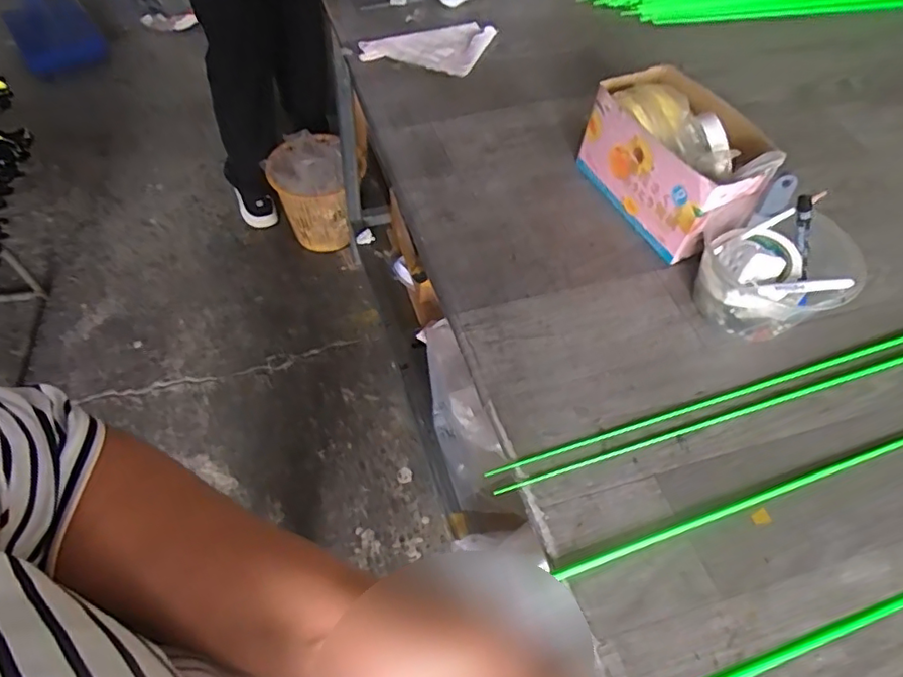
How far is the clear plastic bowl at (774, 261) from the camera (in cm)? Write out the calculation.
Endpoints: (701, 310), (849, 236)
True size ≈ 19.0 cm
Size in pixels = √((849 − 701)² + (310 − 236)²) = 165 px
Focal length ≈ 570 px
Depth = focal length × true size / size in pixels = 570 × 19.0 / 165 = 65.6 cm
